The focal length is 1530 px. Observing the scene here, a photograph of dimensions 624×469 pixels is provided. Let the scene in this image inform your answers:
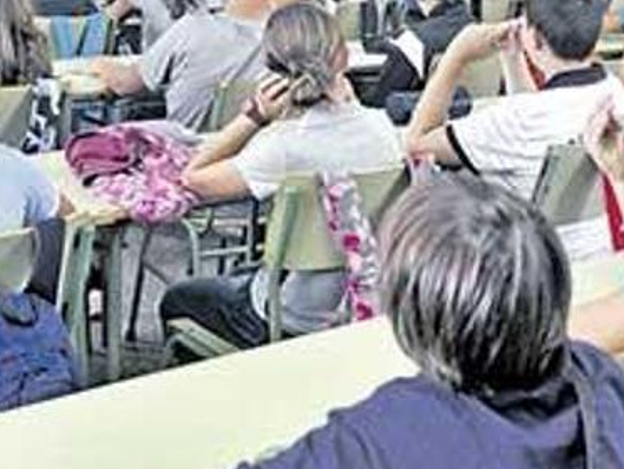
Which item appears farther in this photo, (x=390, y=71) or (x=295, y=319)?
(x=390, y=71)

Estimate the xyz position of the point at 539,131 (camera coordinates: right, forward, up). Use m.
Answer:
(0.51, 3.43, 0.23)

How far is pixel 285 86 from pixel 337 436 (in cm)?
185

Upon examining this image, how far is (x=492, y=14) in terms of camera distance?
21.7ft

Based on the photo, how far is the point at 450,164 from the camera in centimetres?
357

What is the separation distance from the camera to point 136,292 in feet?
15.0

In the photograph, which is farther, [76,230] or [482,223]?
[76,230]

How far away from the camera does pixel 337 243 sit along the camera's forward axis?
10.1ft

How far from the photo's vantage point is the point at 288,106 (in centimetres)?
329

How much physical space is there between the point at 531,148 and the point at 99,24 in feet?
7.76

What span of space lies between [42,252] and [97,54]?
302 cm

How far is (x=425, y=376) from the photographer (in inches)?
61.6

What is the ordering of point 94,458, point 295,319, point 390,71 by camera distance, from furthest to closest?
point 390,71 → point 295,319 → point 94,458

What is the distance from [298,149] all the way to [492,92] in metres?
2.24

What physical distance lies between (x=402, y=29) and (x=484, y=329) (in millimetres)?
4519

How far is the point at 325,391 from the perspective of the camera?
86.9 inches

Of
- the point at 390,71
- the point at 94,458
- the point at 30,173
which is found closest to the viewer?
the point at 94,458

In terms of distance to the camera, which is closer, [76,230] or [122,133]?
[76,230]

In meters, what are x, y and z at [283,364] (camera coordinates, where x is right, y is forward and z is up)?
(-0.04, 2.32, -0.19)

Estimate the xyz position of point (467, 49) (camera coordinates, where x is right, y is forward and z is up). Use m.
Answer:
(0.39, 3.84, 0.47)

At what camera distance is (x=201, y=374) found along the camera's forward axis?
7.42 ft

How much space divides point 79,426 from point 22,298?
17.0 inches

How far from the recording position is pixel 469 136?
11.7ft
